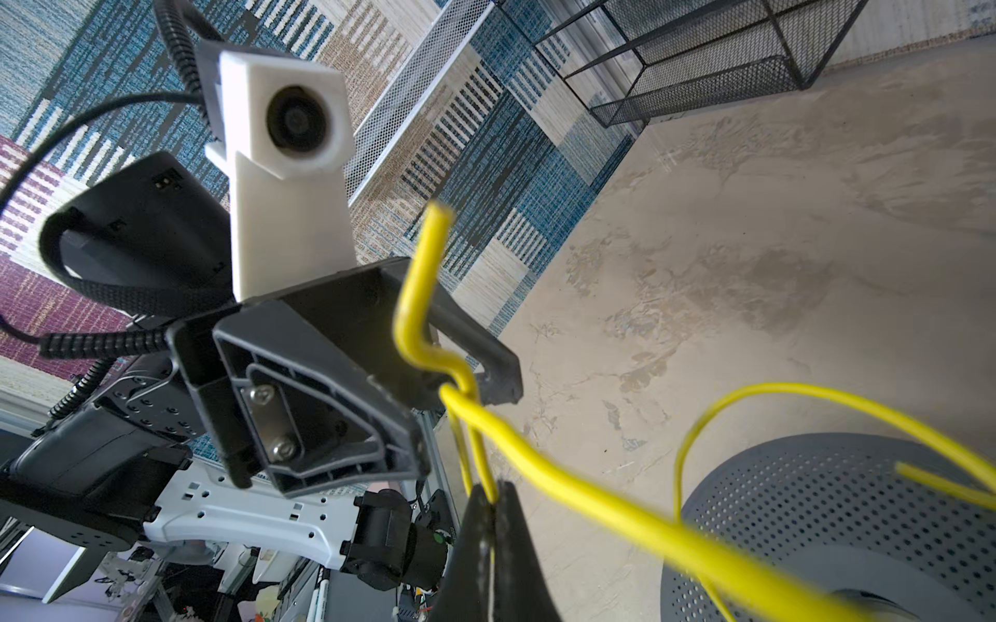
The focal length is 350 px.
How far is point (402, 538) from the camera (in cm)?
42.0
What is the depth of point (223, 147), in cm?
12.2
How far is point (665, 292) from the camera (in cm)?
43.9
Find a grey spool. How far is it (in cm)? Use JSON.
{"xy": [811, 502], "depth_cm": 19.8}
